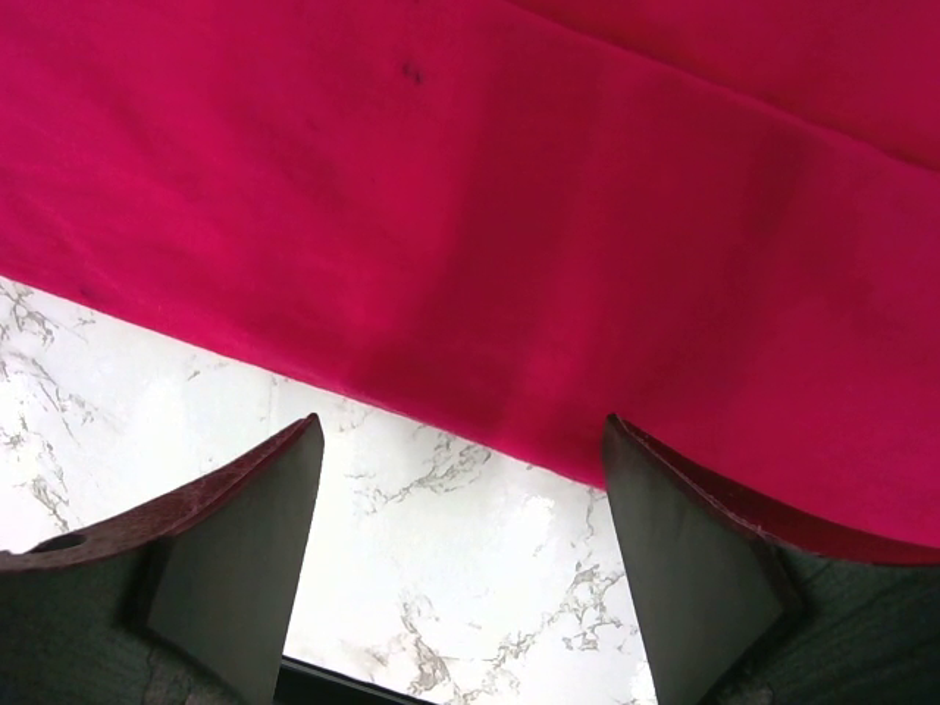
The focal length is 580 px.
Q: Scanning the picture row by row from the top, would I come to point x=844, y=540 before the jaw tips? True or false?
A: False.
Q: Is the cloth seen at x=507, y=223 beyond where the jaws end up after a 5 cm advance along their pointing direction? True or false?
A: False.
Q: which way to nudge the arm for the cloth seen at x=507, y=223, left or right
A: Right.
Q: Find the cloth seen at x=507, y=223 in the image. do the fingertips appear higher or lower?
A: Lower.
